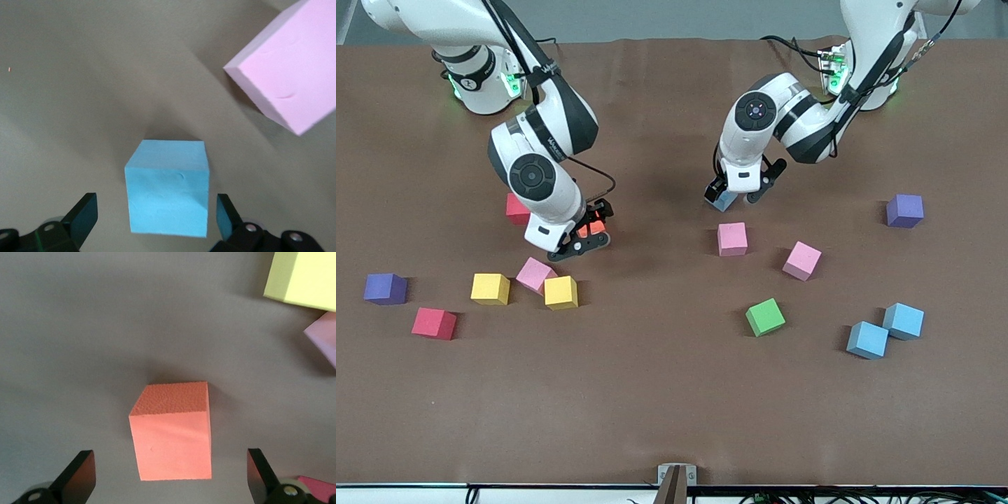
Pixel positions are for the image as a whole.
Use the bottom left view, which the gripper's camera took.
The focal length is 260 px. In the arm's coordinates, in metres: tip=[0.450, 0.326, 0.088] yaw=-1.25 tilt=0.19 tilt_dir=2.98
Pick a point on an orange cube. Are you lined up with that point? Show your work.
Orange cube: pixel (172, 430)
Spot straight below the gripper: (177, 429)
Error right in the image ≈ -0.003 m
Error up in the image ≈ -0.001 m
Image right, in the arm's axes = (cos(yaw), sin(yaw)) = (cos(-1.25), sin(-1.25)) = (0.315, -0.949)
Image up, in the arm's axes = (-sin(yaw), cos(yaw)) = (0.949, 0.315)
Move = error right · image right + error up · image up = -0.003 · (0.315, -0.949) + (-0.001) · (0.949, 0.315) = (-0.002, 0.003) m
Target = tip + move = (0.450, 0.326) + (-0.002, 0.003) = (0.448, 0.329) m
Length of the move = √((-0.002)² + 0.003²) = 0.004 m
Lined up (within 0.02 m)? 0.004 < 0.02, so yes
